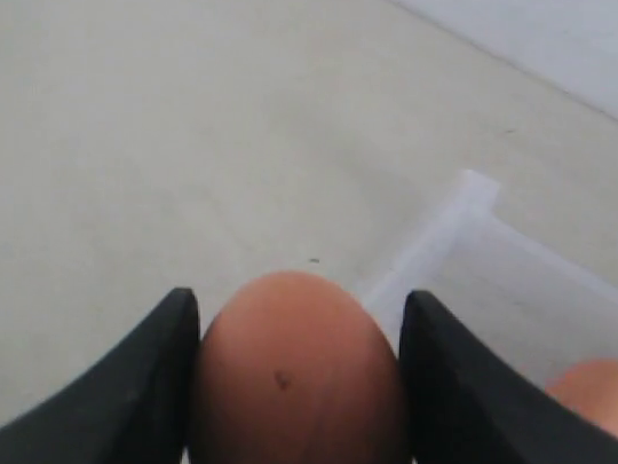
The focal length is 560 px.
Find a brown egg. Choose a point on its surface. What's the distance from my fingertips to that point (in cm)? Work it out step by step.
Where the fingertips would meet: at (302, 331), depth ≈ 12.0 cm
Brown egg: at (298, 398), depth ≈ 8.4 cm
Ahead = object depth − fingertip depth = 8.4 − 12.0 = -3.6 cm
Right of the fingertips ≈ 0.0 cm
Down from the fingertips ≈ 0.0 cm
Total distance = √(ahead² + right² + down²) = √((-3.6)² + 0.0² + 0.0²) = 3.6 cm
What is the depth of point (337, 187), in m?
0.373
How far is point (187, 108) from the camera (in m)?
0.430
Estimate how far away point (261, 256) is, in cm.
35.2
